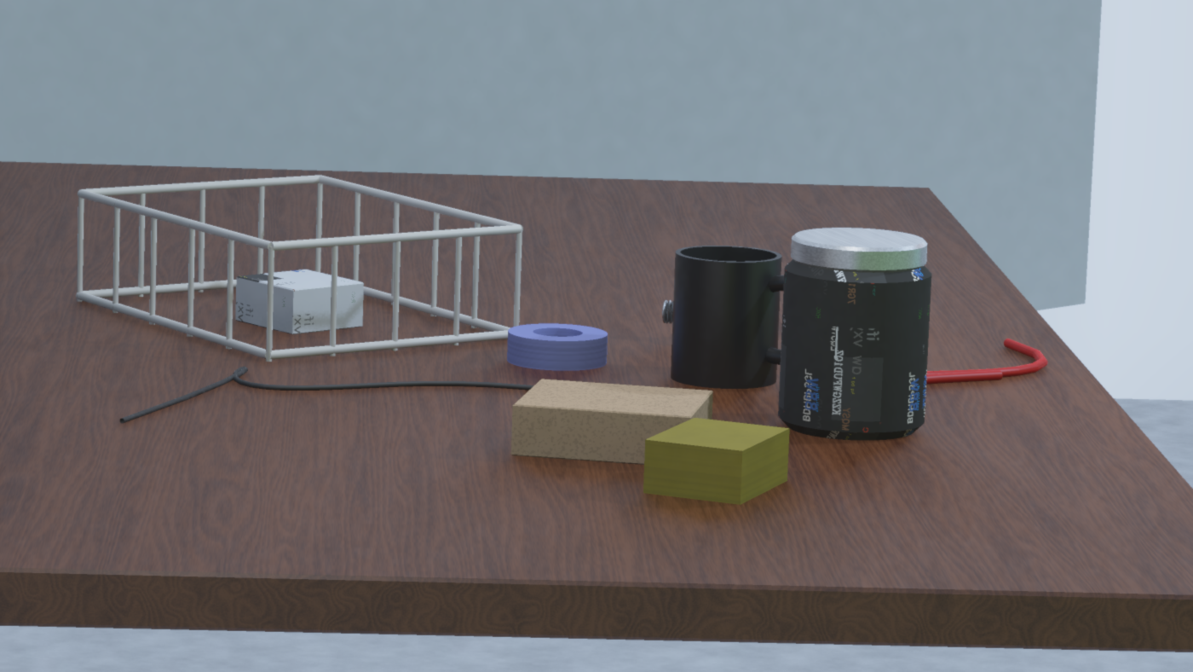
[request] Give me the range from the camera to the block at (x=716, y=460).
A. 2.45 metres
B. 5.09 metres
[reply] A
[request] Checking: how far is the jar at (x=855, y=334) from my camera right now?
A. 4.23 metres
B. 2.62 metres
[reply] B
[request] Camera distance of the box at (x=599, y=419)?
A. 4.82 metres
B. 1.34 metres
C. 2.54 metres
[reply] C
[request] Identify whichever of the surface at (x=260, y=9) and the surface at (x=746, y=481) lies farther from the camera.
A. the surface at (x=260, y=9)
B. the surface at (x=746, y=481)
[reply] A
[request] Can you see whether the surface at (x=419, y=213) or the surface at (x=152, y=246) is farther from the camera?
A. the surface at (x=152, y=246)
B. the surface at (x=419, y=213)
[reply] B
